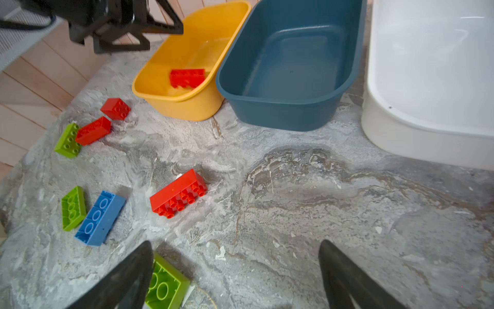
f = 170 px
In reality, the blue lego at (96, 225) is 0.04 m wide.
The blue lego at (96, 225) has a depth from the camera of 0.24 m.
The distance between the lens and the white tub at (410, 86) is 0.22 m.
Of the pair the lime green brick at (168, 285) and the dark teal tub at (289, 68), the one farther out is the dark teal tub.
